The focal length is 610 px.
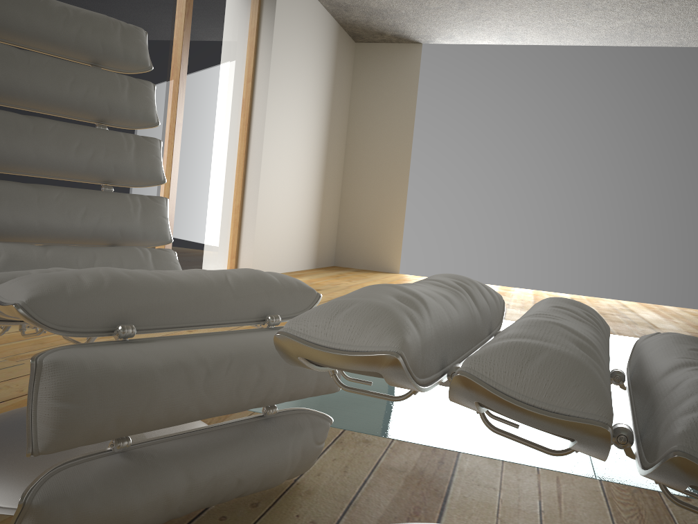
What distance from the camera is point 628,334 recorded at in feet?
12.0

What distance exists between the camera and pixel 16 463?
3.42ft

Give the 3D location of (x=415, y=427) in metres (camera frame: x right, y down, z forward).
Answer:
(0.17, 0.42, 1.57)

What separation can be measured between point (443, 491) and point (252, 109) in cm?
398

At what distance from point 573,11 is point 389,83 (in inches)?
80.4

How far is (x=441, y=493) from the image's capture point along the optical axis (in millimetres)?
1192

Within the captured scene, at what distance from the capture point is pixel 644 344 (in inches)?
34.0

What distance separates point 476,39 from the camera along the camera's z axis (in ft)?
20.0

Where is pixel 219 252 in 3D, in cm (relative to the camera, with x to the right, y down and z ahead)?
(-96, -7, 455)

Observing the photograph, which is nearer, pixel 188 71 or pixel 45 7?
pixel 45 7

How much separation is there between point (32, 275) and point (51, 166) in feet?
1.95

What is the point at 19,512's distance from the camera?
2.52 ft

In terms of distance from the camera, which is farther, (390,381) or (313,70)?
(313,70)

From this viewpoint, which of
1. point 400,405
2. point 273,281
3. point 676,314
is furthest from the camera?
point 676,314

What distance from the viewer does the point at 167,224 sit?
5.02ft

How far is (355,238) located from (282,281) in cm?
557

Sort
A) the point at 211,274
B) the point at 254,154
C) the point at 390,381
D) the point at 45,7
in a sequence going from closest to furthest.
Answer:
1. the point at 390,381
2. the point at 211,274
3. the point at 45,7
4. the point at 254,154

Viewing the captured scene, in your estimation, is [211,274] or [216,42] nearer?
[211,274]

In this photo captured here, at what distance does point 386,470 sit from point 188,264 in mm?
3124

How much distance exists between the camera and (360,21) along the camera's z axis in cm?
589

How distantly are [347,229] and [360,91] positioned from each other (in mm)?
1507

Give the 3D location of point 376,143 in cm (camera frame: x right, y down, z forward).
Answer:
(30, -128, 660)

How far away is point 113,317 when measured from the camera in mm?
884
